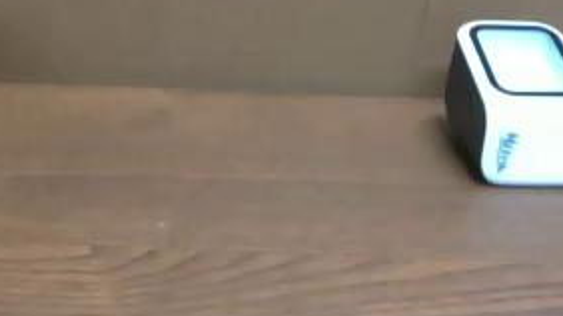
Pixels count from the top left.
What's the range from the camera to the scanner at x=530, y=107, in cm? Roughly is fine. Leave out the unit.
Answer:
48
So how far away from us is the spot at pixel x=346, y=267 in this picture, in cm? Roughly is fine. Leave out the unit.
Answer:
40
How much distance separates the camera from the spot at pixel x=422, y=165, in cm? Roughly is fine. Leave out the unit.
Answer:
52
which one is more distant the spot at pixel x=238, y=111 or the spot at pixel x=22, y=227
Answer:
spot at pixel x=238, y=111
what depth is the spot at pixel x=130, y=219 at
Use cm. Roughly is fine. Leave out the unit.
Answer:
43
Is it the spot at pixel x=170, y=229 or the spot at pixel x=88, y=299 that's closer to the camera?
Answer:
spot at pixel x=88, y=299
